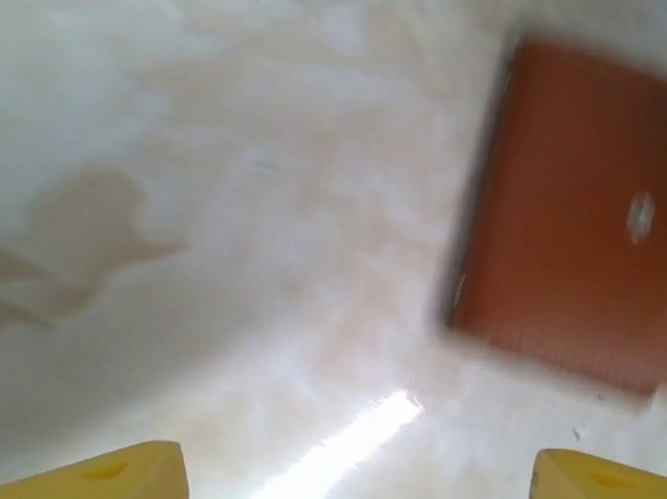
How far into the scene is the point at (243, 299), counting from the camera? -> 15.0 cm
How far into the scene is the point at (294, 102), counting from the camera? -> 16.0 cm
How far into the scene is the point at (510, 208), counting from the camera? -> 17.4 cm
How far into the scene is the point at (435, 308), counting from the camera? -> 17.8 cm
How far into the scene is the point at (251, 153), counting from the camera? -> 15.4 cm
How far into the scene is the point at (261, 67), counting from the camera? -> 15.7 cm
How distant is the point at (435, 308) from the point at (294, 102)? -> 7.4 cm
